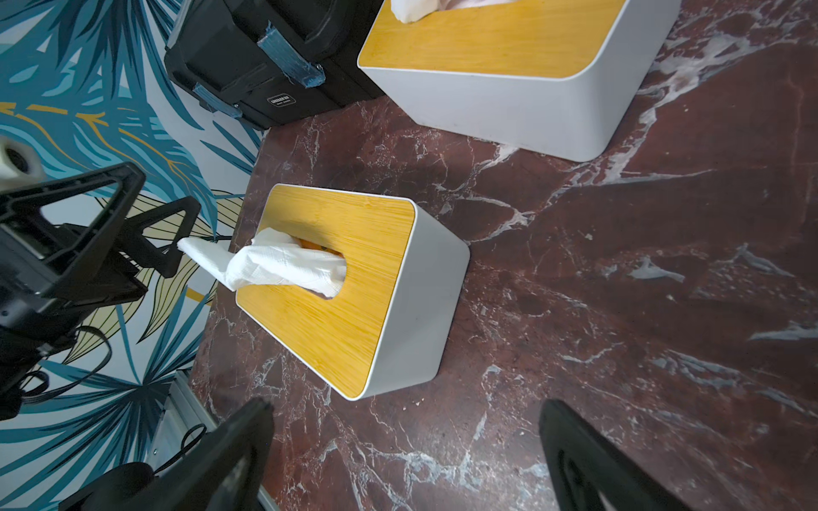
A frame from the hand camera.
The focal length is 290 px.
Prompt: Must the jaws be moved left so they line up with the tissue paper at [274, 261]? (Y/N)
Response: Y

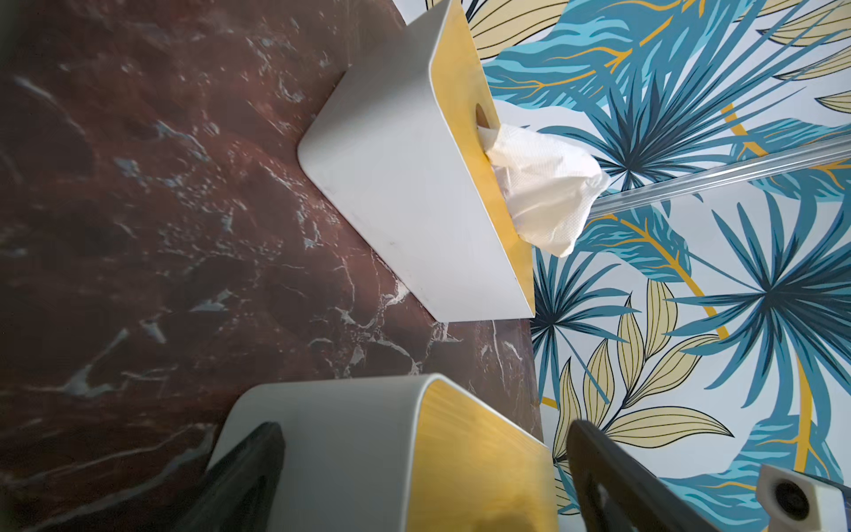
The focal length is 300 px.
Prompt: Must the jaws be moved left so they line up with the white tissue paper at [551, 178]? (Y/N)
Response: N

